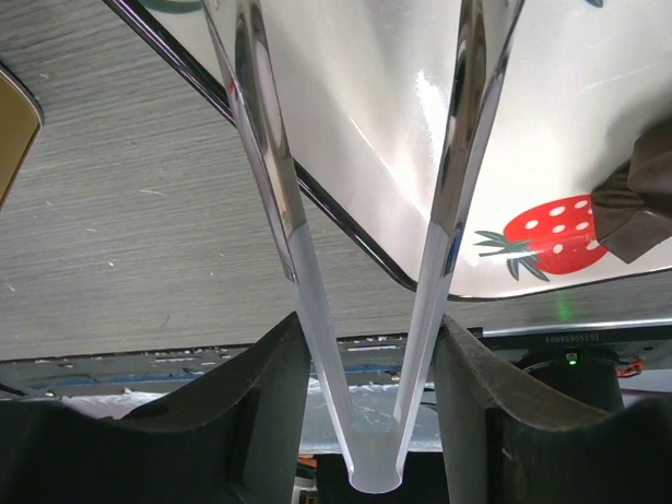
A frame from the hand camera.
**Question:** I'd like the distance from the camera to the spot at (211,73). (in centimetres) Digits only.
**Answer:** 12.7

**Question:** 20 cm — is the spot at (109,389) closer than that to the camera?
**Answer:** no

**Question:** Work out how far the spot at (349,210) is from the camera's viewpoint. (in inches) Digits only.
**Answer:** 6.7

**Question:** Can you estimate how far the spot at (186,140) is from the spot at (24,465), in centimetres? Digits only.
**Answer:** 14.6

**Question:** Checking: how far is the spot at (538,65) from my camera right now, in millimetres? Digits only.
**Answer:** 125

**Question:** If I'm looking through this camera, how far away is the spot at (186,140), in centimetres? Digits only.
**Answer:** 16.6

